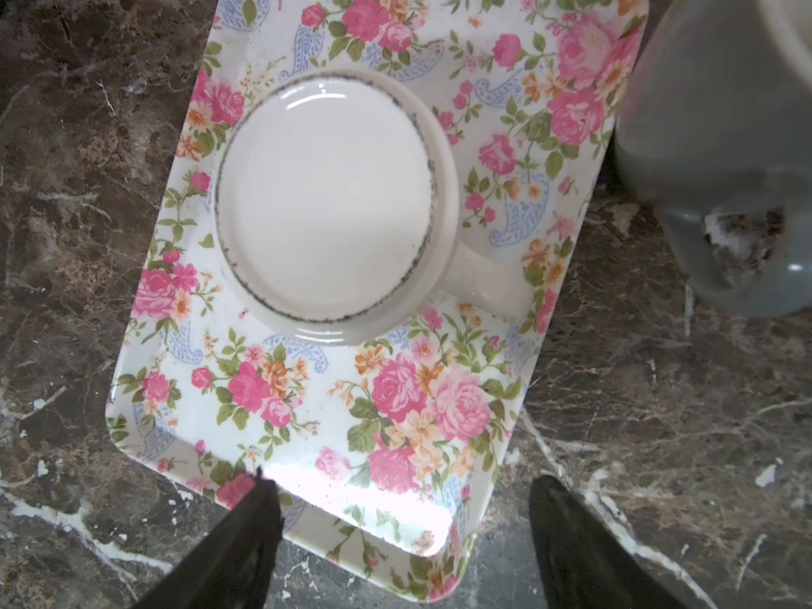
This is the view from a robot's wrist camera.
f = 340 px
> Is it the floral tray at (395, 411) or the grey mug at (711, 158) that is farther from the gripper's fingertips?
the grey mug
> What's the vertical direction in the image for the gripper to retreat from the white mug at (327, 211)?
down
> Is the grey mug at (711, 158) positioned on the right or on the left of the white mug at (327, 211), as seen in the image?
right
